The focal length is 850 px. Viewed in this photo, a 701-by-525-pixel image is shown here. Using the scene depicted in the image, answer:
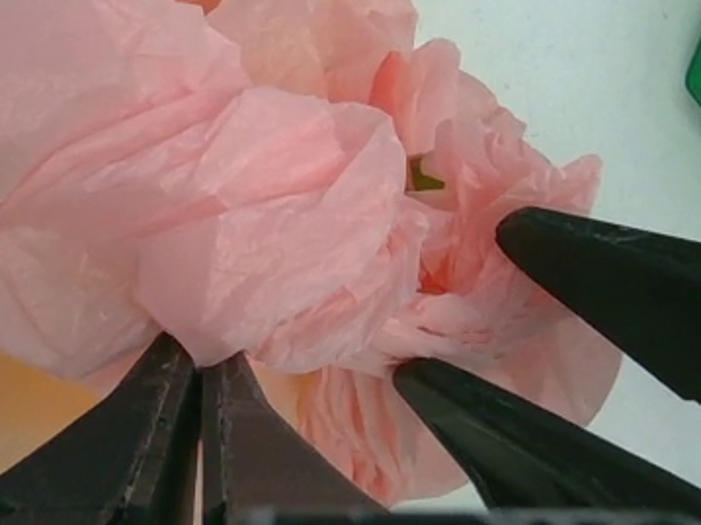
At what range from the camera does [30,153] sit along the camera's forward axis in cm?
11.4

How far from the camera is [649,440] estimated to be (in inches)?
21.87

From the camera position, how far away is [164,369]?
0.386 ft

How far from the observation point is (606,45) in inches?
18.08

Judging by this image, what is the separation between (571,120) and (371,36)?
0.247 metres

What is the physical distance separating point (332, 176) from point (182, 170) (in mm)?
26

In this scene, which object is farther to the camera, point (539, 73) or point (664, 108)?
point (664, 108)

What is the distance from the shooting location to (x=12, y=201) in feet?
0.380

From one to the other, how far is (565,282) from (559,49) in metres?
0.271

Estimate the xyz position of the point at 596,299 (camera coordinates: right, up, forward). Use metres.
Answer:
(0.052, -0.008, 0.189)

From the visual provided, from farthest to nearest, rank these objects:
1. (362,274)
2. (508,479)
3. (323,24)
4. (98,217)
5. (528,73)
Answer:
(528,73) → (323,24) → (508,479) → (362,274) → (98,217)

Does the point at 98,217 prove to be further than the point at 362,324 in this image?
No

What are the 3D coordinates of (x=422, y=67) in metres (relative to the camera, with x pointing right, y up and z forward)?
(0.018, 0.051, 0.224)

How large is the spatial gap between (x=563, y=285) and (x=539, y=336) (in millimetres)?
14

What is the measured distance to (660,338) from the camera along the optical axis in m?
0.188

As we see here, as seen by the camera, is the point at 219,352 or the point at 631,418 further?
the point at 631,418

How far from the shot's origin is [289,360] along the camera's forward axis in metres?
0.130

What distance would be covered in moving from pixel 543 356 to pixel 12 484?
0.471 ft

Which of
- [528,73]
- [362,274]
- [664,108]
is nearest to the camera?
[362,274]

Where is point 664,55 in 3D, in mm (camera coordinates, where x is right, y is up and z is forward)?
(173, 116, 497)

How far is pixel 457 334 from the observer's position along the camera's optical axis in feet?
0.610

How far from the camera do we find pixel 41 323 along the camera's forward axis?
12.0cm

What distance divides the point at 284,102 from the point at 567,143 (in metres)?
0.343
